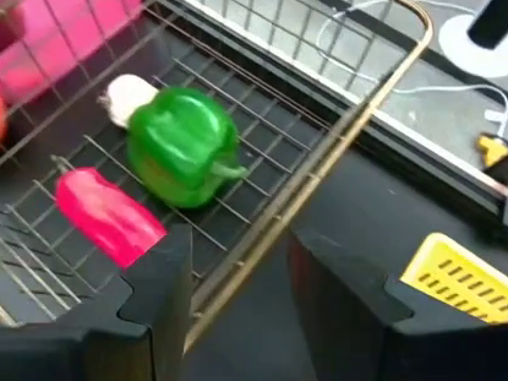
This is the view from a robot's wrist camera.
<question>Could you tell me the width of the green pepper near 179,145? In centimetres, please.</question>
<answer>I'd estimate 7.7 cm.</answer>
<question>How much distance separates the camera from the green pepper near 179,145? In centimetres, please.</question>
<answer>Around 26.5 cm.</answer>
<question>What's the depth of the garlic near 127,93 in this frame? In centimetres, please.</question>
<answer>Around 32.2 cm.</answer>
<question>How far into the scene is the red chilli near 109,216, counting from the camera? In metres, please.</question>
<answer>The red chilli near 109,216 sits about 0.284 m away.</answer>
